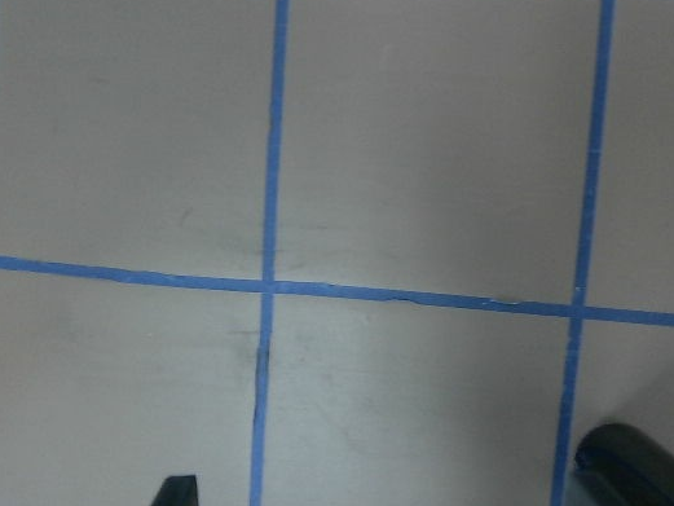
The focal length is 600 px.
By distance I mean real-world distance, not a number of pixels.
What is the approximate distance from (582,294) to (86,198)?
15.72 inches

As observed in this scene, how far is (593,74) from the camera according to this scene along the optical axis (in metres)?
0.45

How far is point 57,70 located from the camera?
0.48 m

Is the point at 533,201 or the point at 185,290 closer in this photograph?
the point at 533,201

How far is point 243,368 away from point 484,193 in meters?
0.23

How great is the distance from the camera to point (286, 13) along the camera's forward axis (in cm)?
46.2

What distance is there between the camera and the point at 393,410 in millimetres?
475

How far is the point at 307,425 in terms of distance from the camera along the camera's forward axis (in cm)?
48.2

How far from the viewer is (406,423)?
1.556ft

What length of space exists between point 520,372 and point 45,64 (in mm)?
449

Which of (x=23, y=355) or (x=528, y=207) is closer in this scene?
(x=528, y=207)

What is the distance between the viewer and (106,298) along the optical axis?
490 millimetres

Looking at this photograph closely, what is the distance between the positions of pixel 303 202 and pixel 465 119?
0.14 metres

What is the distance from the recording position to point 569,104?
44.8cm

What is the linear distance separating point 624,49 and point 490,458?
0.33 m

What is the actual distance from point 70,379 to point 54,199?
0.15 metres

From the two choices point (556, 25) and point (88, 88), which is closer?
point (556, 25)

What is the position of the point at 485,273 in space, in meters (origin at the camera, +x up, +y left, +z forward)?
(-0.016, -0.114, 0.461)

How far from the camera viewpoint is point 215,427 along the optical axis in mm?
489

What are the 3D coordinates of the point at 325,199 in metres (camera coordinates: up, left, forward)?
(0.041, 0.009, 0.469)

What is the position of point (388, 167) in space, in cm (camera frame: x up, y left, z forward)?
(6.6, -4.0, 46.3)
